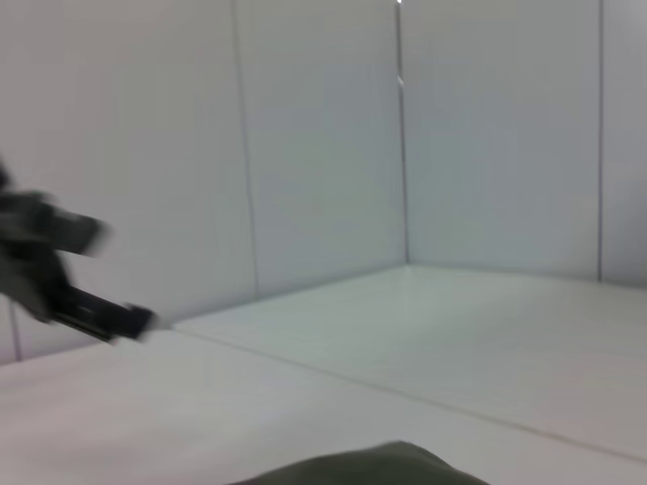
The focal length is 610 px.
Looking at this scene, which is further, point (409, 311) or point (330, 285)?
point (330, 285)

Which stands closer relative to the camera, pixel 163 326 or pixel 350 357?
pixel 350 357

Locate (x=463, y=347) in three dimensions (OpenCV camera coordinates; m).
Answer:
(0.157, 0.121, 0.719)

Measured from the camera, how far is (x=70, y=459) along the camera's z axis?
48.6 centimetres

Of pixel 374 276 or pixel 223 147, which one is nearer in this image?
pixel 223 147

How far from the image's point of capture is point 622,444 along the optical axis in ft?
1.510

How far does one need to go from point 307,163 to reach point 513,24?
0.418 meters

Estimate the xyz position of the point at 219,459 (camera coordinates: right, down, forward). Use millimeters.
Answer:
(-83, 164, 470)

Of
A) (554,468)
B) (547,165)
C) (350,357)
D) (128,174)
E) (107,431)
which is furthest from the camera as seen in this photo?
(547,165)

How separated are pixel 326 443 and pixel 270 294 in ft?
1.938

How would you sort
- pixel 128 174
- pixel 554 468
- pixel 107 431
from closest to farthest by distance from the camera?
pixel 554 468
pixel 107 431
pixel 128 174

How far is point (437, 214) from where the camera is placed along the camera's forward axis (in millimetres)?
1222

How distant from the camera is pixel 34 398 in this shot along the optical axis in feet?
2.068

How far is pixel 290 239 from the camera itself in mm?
1085

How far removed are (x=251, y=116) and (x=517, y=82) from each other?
45.7 centimetres

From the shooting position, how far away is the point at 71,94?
2.640ft

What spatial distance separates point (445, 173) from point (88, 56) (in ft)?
2.198

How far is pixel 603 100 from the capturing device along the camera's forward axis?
3.160 feet

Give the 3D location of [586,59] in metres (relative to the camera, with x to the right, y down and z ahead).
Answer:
(0.404, -0.290, 0.969)

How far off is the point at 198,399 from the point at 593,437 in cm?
35.2

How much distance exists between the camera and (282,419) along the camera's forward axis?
0.537 metres

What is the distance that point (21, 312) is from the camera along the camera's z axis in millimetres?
787

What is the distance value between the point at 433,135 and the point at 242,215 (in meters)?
0.426
